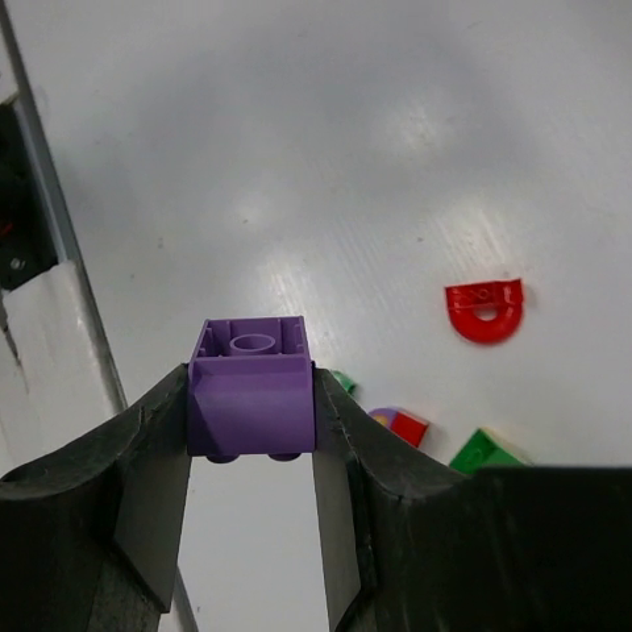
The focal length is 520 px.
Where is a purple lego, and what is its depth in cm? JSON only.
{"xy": [250, 391], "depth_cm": 12.8}
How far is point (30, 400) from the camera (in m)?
0.498
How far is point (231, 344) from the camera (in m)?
0.162
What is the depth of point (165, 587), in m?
0.105
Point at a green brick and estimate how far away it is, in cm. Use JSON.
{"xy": [485, 450], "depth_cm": 29.4}
